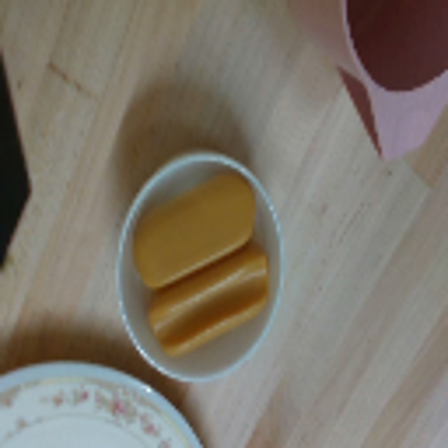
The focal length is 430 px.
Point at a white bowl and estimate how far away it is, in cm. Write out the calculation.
Location: (218, 358)
Endpoints: (117, 267), (281, 267)
Span in pixels = 281 − 117 = 164 px
Actual span ≈ 10.7 cm
Depth = focal length × actual span ÷ span in pixels = 430 × 10.7 ÷ 164 = 28.1 cm
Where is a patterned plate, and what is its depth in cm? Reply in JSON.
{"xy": [47, 404], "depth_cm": 32.6}
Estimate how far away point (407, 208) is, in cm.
32.8
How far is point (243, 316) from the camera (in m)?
0.288
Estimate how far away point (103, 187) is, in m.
0.294
